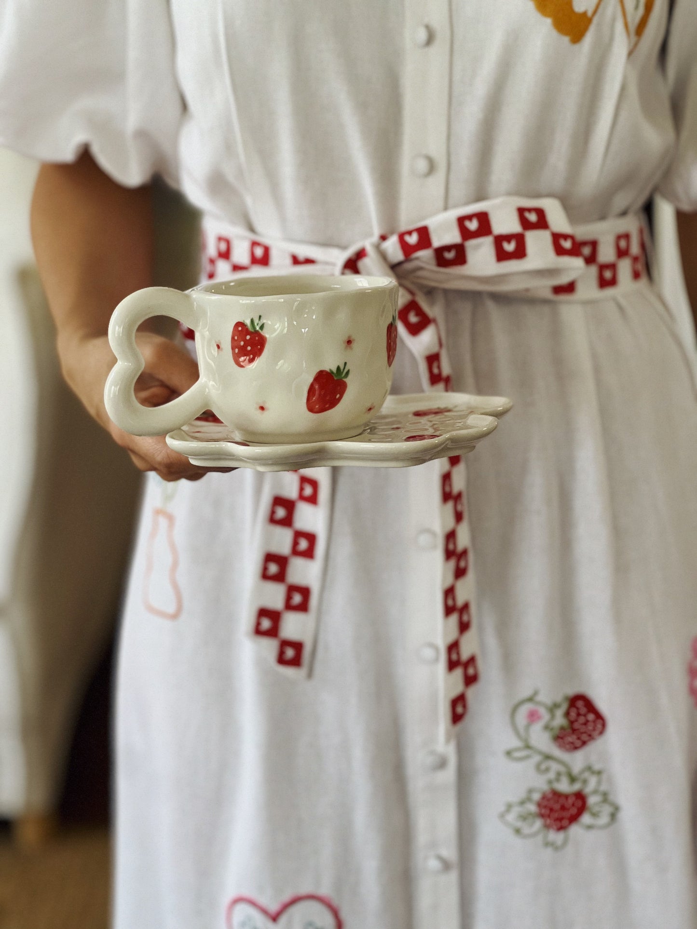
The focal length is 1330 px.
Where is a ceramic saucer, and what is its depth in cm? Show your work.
Location: (368, 449)
Endpoints: (170, 446), (510, 407)
Apparent size = √((510 − 170)² + (446 − 407)²) = 342 px
Actual size ≈ 15.5 cm
Depth = focal length × actual size ÷ apparent size = 1330 × 15.5 ÷ 342 = 60.3 cm
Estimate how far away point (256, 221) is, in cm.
77.4
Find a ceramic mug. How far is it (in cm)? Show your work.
Location: (266, 355)
Endpoints: (110, 374), (394, 346)
Apparent size = √((394 − 110)² + (374 − 346)²) = 285 px
Actual size ≈ 13.4 cm
Depth = focal length × actual size ÷ apparent size = 1330 × 13.4 ÷ 285 = 62.5 cm
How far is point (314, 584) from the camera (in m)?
0.768
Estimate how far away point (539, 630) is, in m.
0.782
